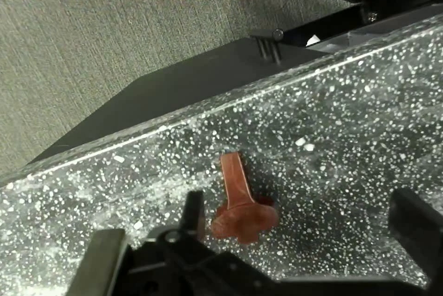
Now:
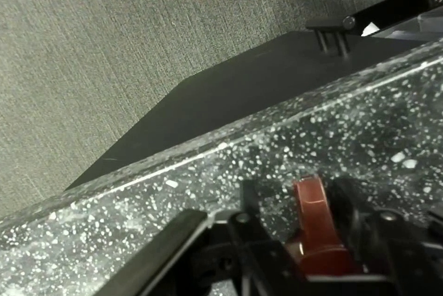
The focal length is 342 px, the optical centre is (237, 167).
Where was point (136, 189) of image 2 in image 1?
[87, 163]
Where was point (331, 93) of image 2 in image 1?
[251, 90]
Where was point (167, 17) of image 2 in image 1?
[124, 15]
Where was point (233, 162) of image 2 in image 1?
[171, 142]
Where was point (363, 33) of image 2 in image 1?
[307, 44]
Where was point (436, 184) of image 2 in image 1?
[329, 163]
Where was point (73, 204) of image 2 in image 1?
[30, 176]
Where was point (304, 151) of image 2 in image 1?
[229, 135]
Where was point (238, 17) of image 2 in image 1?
[194, 20]
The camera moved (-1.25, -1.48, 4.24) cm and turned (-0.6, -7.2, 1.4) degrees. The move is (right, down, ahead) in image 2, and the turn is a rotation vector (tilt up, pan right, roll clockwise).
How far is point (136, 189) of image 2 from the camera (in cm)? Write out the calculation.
In image 1: (87, 163)
Lens distortion: small
Without the rotation = (87, 163) rotated by (0.6, 7.2, -1.4) degrees = (136, 163)
Disparity in y = 163 − 189 = -26 px
Pixels from centre = 163 − 167 = -4 px
Depth = (focal length × move down − pixels from centre × move ahead) / disparity = (342 × (-1.48) − (-4) × 4.24) / (-26) = (-506.16 − (-16.96)) / (-26) = -489.2 / (-26) = 18.8 cm
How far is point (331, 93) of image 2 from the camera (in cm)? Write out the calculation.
In image 1: (251, 90)
Lens distortion: small
Without the rotation = (251, 90) rotated by (0.6, 7.2, -1.4) degrees = (293, 84)
Disparity in x = 293 − 331 = -38 px
Pixels from centre = 293 − 237 = 56 px
Depth = (focal length × move right − pixels from centre × move ahead) / disparity = (342 × (-1.25) − 56 × 4.24) / (-38) = (-427.5 − 237.44) / (-38) = -664.94 / (-38) = 17.5 cm
